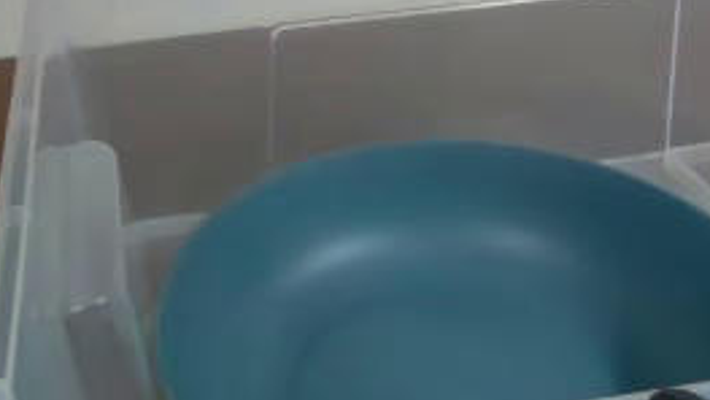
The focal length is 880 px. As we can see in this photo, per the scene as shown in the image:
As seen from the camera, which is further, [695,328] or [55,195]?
[695,328]

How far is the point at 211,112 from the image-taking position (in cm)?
39.0

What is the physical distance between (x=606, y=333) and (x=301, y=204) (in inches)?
4.77

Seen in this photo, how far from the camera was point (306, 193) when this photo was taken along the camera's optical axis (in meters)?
0.35

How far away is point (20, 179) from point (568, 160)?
221mm

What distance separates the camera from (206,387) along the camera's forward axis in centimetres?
28.6

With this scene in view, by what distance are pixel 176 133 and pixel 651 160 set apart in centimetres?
23.8

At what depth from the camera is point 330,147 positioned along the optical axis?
417 mm

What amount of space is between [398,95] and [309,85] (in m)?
0.04

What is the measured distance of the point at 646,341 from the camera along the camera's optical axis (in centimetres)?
32.8

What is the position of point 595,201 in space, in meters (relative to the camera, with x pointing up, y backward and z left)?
(0.000, -0.354, -0.090)

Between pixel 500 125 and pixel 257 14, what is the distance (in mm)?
135

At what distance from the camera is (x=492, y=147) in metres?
0.36

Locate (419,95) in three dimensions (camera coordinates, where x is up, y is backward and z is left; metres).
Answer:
(0.049, -0.415, -0.029)

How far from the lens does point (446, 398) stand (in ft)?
1.03

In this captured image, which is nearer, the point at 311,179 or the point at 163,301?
the point at 163,301

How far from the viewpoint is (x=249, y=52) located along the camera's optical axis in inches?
14.94

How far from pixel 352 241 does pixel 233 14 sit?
108 mm

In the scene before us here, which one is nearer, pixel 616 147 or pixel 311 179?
pixel 311 179

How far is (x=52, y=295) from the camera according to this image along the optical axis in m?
0.22

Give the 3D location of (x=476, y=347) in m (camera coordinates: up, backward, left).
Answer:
(-0.053, -0.335, -0.043)

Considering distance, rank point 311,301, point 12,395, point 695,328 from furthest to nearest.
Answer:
point 311,301 > point 695,328 > point 12,395

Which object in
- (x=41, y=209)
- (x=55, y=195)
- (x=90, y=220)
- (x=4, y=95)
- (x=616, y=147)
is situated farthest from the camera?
(x=4, y=95)
